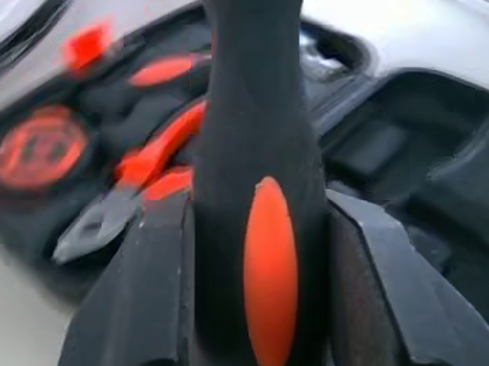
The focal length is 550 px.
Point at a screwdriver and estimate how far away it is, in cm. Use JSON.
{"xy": [258, 178], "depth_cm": 8.5}
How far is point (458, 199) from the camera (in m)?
0.249
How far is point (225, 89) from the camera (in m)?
0.091
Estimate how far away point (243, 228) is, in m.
0.084
